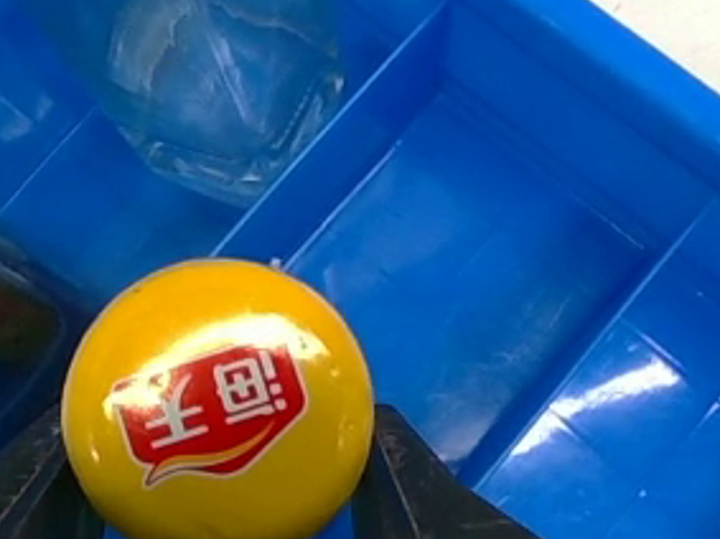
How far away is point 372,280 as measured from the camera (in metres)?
0.301

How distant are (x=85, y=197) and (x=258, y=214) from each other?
0.275ft

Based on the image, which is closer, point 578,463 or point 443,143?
point 578,463

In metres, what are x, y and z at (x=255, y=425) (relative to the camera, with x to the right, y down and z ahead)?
(-0.012, 0.018, 0.116)

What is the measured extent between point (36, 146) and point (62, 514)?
21.0cm

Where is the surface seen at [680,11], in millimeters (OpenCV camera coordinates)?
(99, -80, 324)

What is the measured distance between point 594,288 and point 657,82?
0.085 m

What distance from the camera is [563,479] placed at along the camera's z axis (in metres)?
0.287

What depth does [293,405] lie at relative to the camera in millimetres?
117

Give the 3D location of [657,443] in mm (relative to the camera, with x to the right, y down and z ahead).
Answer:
(83, 49, 288)

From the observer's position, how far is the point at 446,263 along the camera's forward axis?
30.1 cm

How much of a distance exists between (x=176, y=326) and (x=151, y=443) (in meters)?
0.014

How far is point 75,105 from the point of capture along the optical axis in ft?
0.991

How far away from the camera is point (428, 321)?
298 millimetres

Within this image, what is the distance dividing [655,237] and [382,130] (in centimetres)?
8.1

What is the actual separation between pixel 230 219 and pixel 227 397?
0.648 feet

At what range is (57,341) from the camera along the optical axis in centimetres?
25.5

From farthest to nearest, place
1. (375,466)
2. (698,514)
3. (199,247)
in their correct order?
(199,247) → (698,514) → (375,466)

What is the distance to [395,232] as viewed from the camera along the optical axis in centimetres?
30.4

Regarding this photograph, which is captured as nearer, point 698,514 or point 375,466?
point 375,466

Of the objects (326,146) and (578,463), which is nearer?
(326,146)

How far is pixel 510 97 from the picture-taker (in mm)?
278

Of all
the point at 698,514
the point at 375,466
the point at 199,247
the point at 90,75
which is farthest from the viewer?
the point at 199,247
